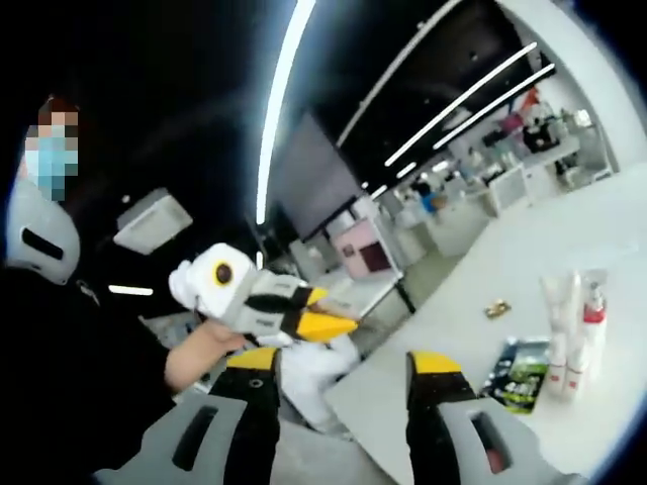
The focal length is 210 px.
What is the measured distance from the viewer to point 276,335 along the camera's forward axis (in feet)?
0.61

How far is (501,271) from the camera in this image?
534 mm

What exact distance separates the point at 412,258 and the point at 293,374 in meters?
3.35

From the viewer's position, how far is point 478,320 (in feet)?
1.42

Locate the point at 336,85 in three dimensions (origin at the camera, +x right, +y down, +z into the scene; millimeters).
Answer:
(-13, -2162, 2143)

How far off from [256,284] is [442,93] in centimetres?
475.9

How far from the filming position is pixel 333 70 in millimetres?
1859

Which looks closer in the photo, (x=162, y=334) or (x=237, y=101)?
(x=237, y=101)

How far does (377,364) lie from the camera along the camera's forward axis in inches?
21.47

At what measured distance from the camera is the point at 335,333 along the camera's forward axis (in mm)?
174

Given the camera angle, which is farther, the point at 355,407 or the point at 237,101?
the point at 237,101

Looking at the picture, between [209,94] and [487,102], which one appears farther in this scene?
[487,102]

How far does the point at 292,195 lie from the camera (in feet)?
3.17

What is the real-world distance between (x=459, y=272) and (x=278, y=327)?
788 mm

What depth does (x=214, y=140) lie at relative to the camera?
1.90m

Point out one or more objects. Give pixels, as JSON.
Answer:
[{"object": "black sleeve", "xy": [72, 383]}]

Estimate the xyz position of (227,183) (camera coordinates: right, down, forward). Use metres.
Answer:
(-1.598, -1.024, 2.739)

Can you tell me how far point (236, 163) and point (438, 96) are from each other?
3.91 m
